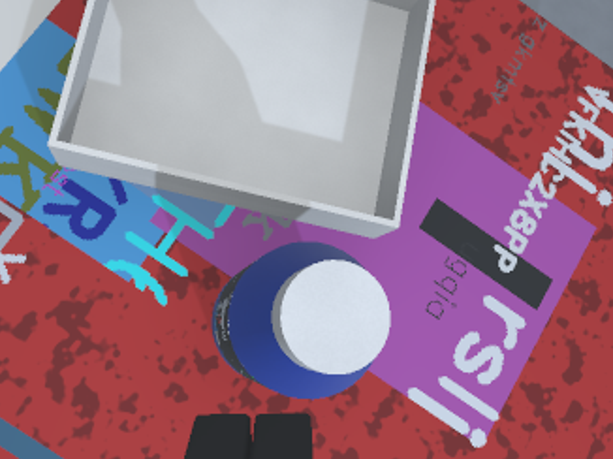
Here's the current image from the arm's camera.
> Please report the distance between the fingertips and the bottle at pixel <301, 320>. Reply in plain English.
approx 6.2 centimeters
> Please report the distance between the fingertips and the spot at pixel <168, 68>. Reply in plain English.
approx 19.8 centimeters
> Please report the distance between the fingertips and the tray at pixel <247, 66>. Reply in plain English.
approx 20.1 centimeters
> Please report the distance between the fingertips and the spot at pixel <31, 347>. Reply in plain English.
approx 16.8 centimeters
